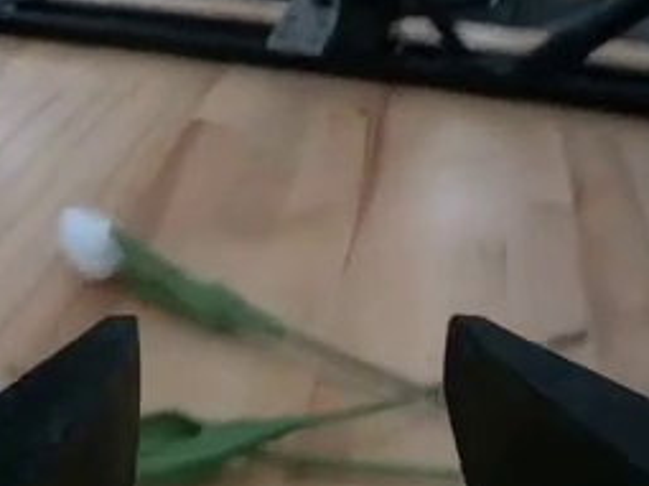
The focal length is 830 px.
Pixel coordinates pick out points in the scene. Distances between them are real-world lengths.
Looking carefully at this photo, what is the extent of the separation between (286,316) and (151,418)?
118 millimetres

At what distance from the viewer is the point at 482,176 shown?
594 mm

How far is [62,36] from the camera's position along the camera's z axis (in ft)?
2.437

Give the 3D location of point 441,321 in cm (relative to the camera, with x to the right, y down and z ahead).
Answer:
(6.1, 4.2, 45.3)

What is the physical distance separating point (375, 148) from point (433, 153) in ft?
0.141

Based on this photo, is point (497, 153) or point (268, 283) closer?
point (268, 283)

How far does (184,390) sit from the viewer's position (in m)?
0.389

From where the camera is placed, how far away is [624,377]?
43.1cm

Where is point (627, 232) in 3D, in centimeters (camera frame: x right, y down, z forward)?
(19.0, -0.7, 54.8)

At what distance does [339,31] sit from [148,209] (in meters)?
0.278

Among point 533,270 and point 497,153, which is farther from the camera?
point 497,153

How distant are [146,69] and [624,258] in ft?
1.358

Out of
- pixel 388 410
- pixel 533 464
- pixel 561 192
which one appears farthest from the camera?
pixel 561 192

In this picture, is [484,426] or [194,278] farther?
[194,278]

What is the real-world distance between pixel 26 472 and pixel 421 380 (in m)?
0.359

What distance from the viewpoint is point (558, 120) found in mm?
684

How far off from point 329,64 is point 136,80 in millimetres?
168

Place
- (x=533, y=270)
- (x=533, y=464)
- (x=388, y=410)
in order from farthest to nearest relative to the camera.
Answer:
(x=533, y=270)
(x=388, y=410)
(x=533, y=464)

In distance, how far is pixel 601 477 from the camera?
7.5cm

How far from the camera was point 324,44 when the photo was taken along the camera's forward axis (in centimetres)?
71.8

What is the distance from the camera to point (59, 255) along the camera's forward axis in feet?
1.529

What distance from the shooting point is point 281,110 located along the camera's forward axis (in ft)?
2.152

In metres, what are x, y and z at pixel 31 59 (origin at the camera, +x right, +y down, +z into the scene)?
(-0.259, -0.162, 0.700)
